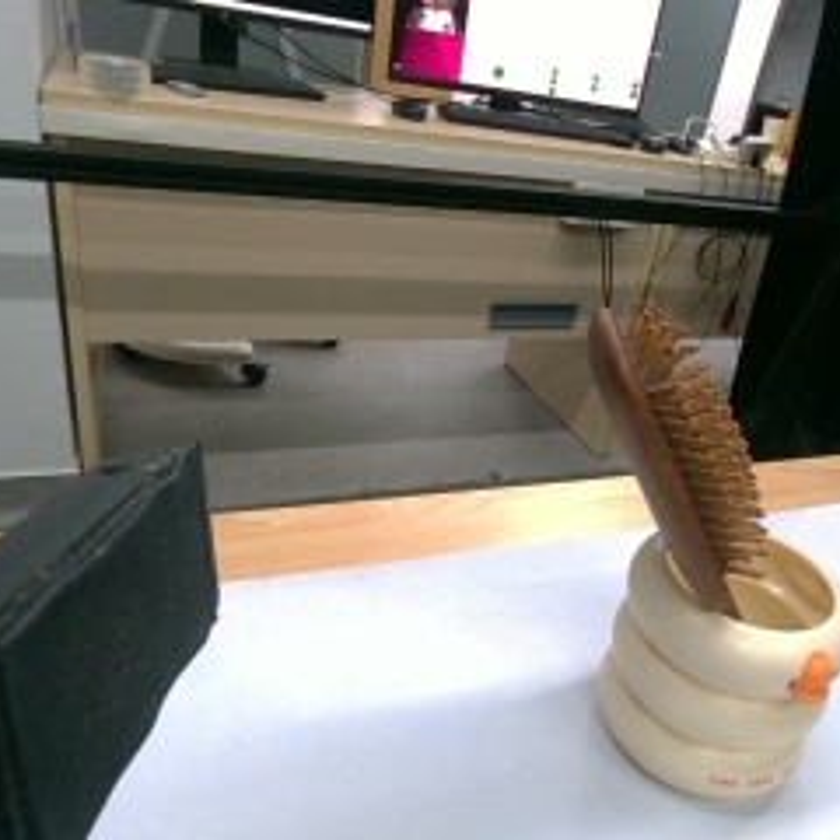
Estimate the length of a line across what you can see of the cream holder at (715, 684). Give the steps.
Physical size ≈ 9.3 cm
Edges: (615, 633), (827, 693)
Size in pixels = √((827 − 615)² + (693 − 633)²) = 220 px
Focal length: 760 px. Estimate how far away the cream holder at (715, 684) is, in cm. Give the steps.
Distance from the camera = focal length × physical size ÷ size in pixels = 760 × 9.3 ÷ 220 = 32.1 cm
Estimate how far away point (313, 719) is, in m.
0.355
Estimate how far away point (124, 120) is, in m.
1.139
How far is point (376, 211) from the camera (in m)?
1.419
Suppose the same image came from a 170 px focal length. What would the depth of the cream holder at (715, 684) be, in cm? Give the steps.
Distance from the camera = focal length × physical size ÷ size in pixels = 170 × 9.3 ÷ 220 = 7.2 cm
